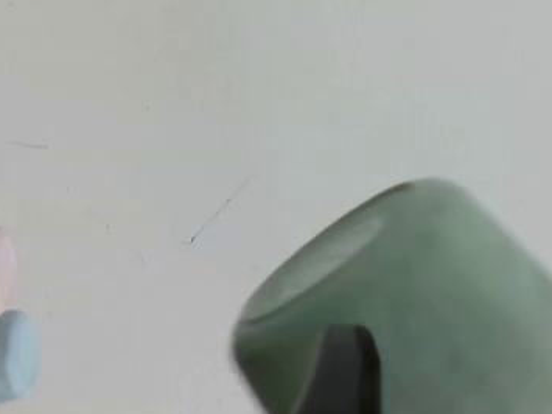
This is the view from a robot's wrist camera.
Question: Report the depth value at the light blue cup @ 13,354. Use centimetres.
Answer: ~63.1 centimeters

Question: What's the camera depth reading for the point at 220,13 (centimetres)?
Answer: ~65.6 centimeters

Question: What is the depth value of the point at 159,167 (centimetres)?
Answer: ~73.1 centimeters

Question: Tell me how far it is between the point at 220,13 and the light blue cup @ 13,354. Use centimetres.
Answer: ~26.8 centimeters

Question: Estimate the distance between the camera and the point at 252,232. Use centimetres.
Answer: ~76.2 centimeters

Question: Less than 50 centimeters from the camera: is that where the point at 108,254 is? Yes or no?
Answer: No

